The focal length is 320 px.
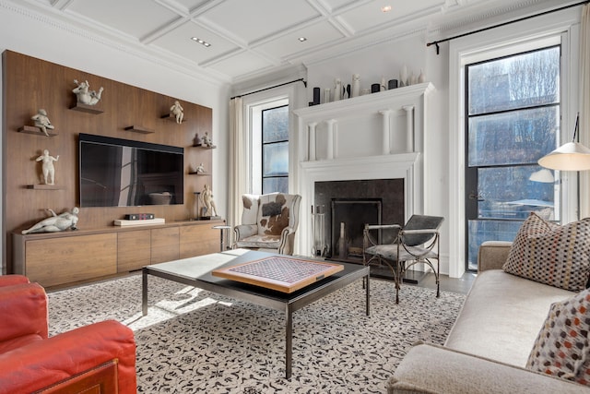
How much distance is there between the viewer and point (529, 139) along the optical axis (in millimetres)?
3457

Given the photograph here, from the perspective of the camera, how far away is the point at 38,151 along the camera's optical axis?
3.52 meters

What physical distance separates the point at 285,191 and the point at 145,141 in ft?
7.61

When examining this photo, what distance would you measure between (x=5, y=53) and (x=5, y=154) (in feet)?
3.40

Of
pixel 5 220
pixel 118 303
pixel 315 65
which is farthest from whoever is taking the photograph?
pixel 315 65

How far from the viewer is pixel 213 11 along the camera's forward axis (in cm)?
363

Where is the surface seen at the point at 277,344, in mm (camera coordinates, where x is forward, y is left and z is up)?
(1994, 113, -924)

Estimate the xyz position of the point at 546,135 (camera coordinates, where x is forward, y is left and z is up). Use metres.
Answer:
(3.38, -2.66, 0.66)

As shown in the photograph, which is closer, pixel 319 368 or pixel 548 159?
pixel 319 368

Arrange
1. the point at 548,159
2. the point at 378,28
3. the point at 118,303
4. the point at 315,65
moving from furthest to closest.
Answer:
the point at 315,65
the point at 378,28
the point at 118,303
the point at 548,159

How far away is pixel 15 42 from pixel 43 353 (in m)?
4.15

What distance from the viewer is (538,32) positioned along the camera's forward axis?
3.24 meters

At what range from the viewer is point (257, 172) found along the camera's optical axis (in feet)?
19.1

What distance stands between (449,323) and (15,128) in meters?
4.50

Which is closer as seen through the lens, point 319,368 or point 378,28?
point 319,368

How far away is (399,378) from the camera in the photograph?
2.19 feet

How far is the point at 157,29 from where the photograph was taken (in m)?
4.00

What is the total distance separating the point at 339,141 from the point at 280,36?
1588 millimetres

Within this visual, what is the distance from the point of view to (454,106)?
3.66 meters

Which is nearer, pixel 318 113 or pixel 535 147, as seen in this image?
pixel 535 147

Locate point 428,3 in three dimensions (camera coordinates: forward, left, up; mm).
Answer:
(3414, -1429, 2076)

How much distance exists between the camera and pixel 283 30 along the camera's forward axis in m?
4.04

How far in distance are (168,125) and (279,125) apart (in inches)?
72.7
